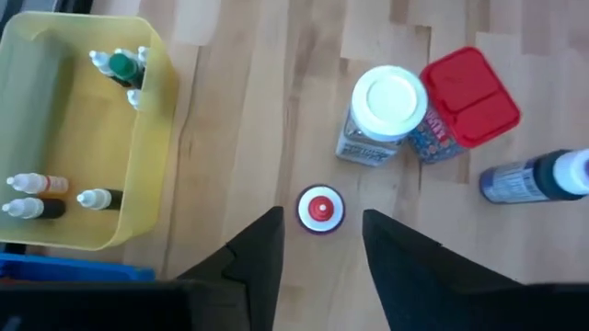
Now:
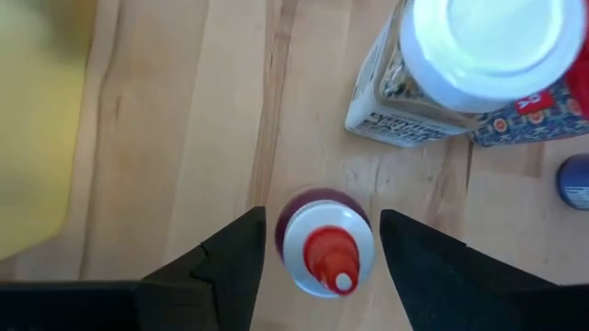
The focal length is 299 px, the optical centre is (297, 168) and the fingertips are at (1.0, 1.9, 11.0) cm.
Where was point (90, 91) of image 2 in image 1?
[174, 138]
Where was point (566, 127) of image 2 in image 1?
[457, 149]
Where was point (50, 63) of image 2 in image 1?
[158, 124]
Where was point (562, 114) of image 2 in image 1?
[453, 141]
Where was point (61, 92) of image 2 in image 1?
[161, 139]
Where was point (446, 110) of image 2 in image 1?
[377, 141]
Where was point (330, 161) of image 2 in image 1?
[327, 175]
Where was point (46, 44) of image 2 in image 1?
[158, 113]
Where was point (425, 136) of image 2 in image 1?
[379, 156]
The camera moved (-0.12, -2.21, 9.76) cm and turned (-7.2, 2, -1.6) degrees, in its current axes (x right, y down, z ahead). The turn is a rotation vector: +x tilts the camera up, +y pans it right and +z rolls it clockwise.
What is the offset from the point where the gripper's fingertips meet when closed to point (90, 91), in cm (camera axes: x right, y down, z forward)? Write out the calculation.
Match in image 1: (174, 138)
Lens distortion: small
With the camera's turn undone = (174, 138) rotated by (7.2, -2, 1.6) degrees = (160, 95)
Disparity in x = 160 - 90 = 70 px
Pixels from centre = 160 - 297 = -137 px
Depth = (focal length × move right - pixels from centre × move ahead) / disparity = (299 × (-0.12) - (-137) × 9.76) / 70 = (-35.88 - (-1337.12)) / 70 = 1301.24 / 70 = 18.6 cm
Right of the camera ≈ -13.0 cm
Down from the camera ≈ -4.9 cm
From the fingertips = (right, down, depth) - fingertips = (-13.0, -4.9, 18.6) - (1.0, 1.9, 11.0) = (-14.0, -6.8, 7.6) cm
Between the fingers? no
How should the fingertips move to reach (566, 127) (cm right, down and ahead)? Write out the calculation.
Match in image 1: (457, 149)
Lens distortion: small
With the camera's turn undone = (457, 149) rotated by (7.2, -2, 1.6) degrees = (447, 116)
Disparity in x = 447 - 566 = -119 px
Pixels from centre = 447 - 297 = 150 px
Depth = (focal length × move right - pixels from centre × move ahead) / disparity = (299 × (-0.12) - 150 × 9.76) / (-119) = (-35.88 - 1464) / (-119) = -1499.88 / (-119) = 12.6 cm
Right of the camera ≈ 11.5 cm
Down from the camera ≈ -1.8 cm
From the fingertips = (right, down, depth) - fingertips = (11.5, -1.8, 12.6) - (1.0, 1.9, 11.0) = (10.5, -3.7, 1.6) cm
Between the fingers? no
